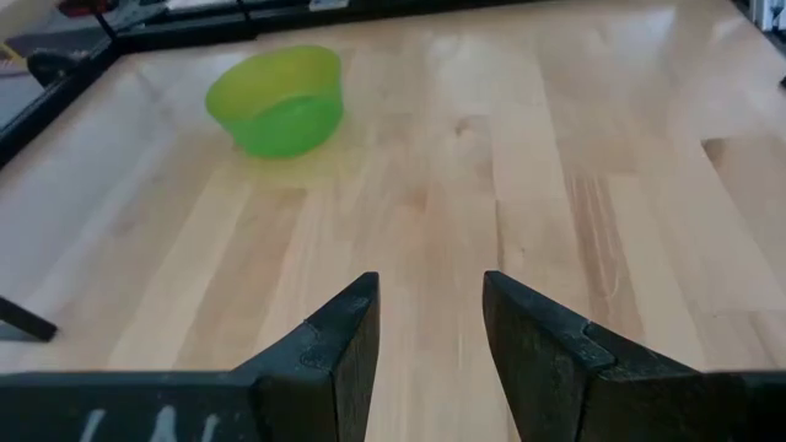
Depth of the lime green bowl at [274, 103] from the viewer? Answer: Approximately 38.8 centimeters.
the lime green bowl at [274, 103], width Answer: Maybe 11.4 centimeters.
